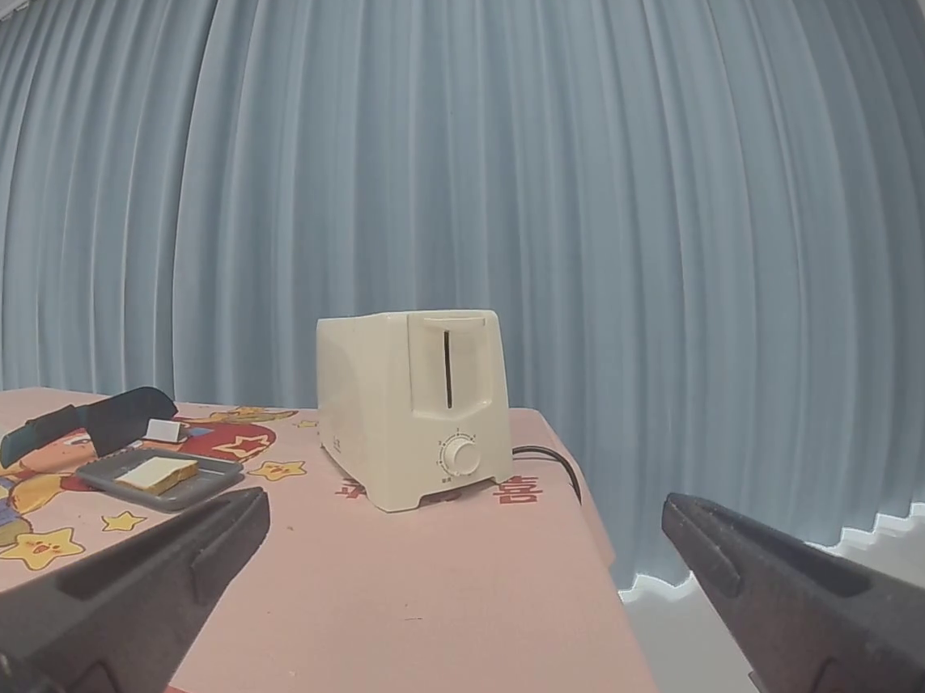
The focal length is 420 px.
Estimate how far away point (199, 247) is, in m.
1.247
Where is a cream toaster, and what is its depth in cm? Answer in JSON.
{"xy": [413, 389], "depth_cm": 32.9}
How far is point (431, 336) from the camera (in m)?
0.344
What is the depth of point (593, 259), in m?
1.186
